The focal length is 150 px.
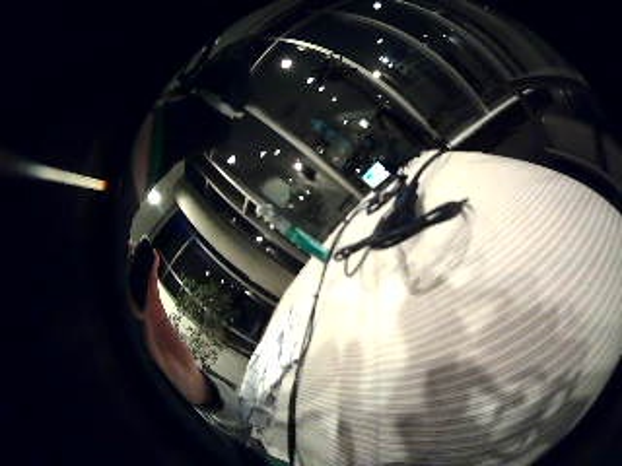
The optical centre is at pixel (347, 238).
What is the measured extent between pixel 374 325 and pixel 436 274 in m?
0.08

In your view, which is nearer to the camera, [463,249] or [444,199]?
[463,249]

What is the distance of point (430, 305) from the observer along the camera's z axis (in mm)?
99

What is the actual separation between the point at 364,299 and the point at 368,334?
0.05 m

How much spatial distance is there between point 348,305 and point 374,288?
0.06 m

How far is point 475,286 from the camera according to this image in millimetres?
76

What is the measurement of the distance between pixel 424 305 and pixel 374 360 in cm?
6.5

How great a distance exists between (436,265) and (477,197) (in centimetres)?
8.8

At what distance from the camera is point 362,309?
0.567 feet

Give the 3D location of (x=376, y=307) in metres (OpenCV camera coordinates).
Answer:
(0.031, 0.078, 0.154)

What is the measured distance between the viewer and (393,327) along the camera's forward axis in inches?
4.52

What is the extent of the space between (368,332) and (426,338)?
69 millimetres

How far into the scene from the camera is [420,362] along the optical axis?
0.07 meters

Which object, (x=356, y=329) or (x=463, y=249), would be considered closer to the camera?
(x=463, y=249)

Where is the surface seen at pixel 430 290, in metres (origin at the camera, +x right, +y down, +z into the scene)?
(0.069, 0.044, 0.109)

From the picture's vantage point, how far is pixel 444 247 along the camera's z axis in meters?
0.13

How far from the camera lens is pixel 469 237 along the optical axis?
0.10m

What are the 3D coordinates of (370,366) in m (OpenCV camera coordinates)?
(0.019, 0.112, 0.101)

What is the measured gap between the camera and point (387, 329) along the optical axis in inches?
4.66

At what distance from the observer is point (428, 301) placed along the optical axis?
0.10 m
